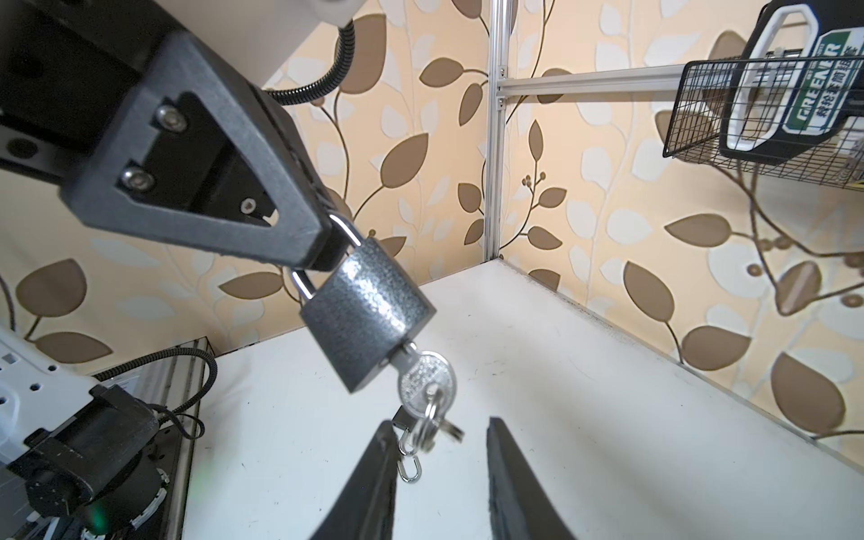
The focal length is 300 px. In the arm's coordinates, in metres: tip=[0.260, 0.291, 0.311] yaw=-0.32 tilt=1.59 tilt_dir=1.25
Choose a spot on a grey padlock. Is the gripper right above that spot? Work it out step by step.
Grey padlock: pixel (367, 312)
Spot straight below the gripper: (439, 435)
Gap right in the picture ≈ -0.019 m
Gap up in the picture ≈ 0.006 m
Picture right, in the arm's axes = (cos(yaw), sin(yaw)) = (cos(-0.32), sin(-0.32)) = (0.949, -0.315)
Picture up, in the arm's axes = (-sin(yaw), cos(yaw)) = (0.315, 0.949)
Move = gap right · picture right + gap up · picture up = -0.019 · (0.949, -0.315) + 0.006 · (0.315, 0.949) = (-0.016, 0.012) m
Goal = tip + move = (0.260, 0.291) + (-0.016, 0.012) = (0.244, 0.303) m
Distance to move = √((-0.016)² + 0.012²) = 0.02000 m
Lined up (within 0.02 m)? 0.02000 ≥ 0.02, so no
